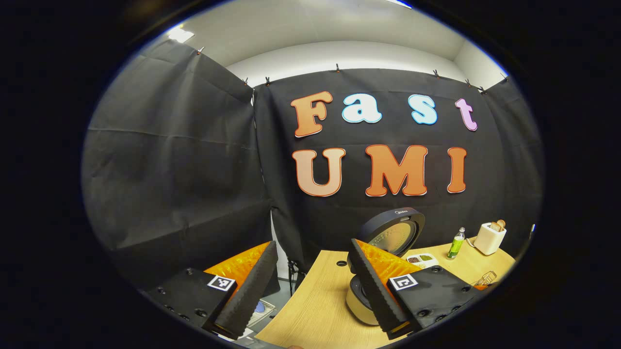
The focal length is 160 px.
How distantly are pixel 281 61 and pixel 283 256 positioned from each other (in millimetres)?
1925

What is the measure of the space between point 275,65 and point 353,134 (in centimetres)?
102.7

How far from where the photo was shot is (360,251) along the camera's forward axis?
121mm

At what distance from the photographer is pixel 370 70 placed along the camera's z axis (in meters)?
0.789

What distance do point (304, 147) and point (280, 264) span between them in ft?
3.602

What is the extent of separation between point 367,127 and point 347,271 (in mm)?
908

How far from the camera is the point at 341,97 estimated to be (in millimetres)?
870

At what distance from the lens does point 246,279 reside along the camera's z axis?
0.248ft

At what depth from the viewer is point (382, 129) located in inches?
31.50

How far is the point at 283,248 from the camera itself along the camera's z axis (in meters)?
1.091

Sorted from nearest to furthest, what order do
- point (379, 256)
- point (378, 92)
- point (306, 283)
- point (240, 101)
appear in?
point (379, 256)
point (306, 283)
point (378, 92)
point (240, 101)

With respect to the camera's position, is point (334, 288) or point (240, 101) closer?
point (334, 288)

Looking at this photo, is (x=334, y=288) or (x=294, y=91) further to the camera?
(x=294, y=91)

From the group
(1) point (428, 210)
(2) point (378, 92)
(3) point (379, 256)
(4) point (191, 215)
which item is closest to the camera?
(3) point (379, 256)

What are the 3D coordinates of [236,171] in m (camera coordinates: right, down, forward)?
(-0.413, -0.031, 0.793)

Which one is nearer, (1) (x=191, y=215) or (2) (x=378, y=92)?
(1) (x=191, y=215)

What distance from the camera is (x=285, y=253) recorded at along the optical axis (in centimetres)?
109.9

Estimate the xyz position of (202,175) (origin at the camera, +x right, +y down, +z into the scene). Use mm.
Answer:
(-472, -5, 559)

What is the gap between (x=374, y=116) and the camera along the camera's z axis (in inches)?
31.97

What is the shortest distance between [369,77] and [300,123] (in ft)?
2.052

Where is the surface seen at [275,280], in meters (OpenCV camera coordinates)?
(-0.313, 1.071, 1.083)

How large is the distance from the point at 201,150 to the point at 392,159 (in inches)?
38.63

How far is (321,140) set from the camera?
92.5cm
